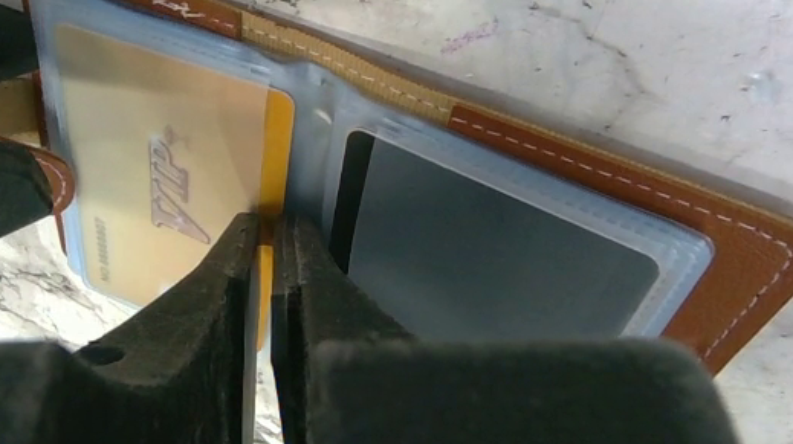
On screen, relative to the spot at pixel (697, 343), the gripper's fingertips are higher.
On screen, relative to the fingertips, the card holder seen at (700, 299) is lower.
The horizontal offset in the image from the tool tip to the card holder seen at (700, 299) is 0.07 m right.
